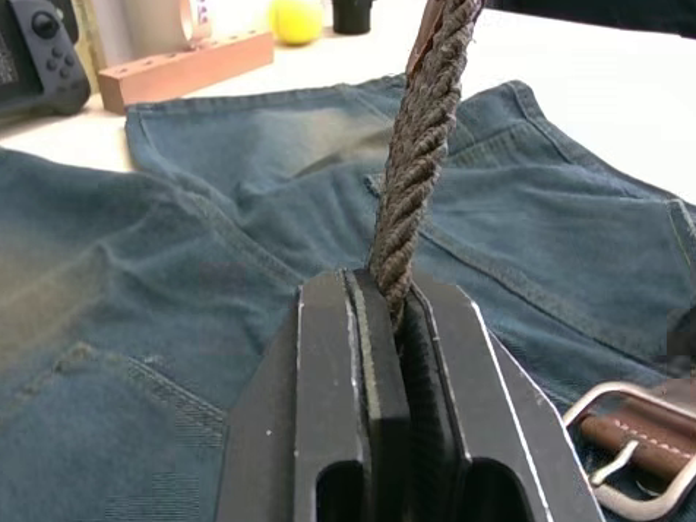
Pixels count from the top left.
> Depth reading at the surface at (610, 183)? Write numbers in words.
thirty-eight centimetres
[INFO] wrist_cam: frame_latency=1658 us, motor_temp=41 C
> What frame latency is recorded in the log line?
1658 us
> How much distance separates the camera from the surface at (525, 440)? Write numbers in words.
six centimetres
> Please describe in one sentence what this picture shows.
A dark gripper holds a braided strap above blue denim clothing on a pale surface, with a metal buckle on brown leather at the right and several items in the background.
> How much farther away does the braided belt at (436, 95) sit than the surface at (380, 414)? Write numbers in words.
two centimetres
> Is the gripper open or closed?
Closed around the braided strap.
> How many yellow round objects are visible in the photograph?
One.
